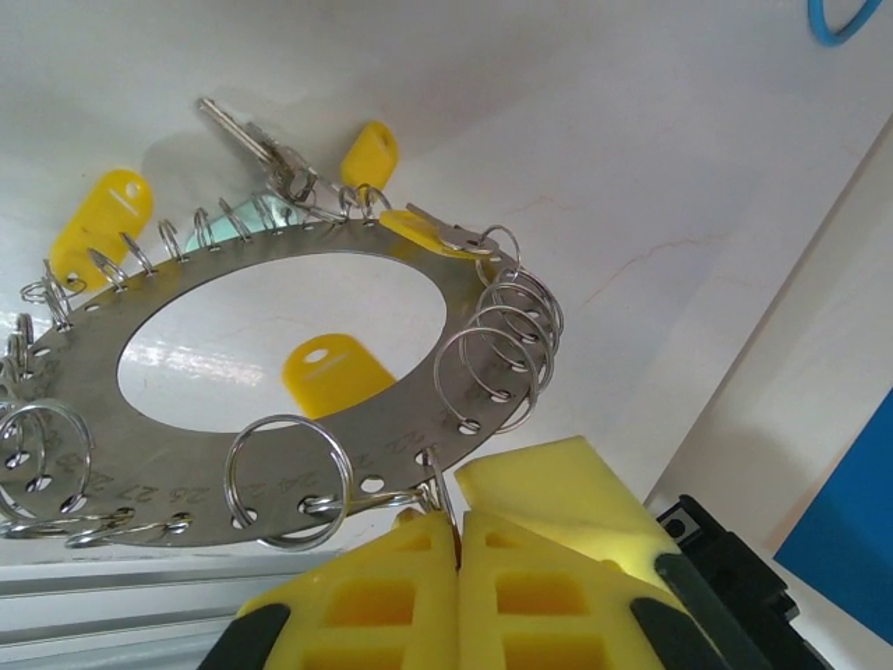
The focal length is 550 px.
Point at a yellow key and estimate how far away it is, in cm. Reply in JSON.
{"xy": [116, 208], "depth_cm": 19.6}
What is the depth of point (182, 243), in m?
0.22
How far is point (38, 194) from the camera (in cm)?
18.7
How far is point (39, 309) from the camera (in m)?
0.20
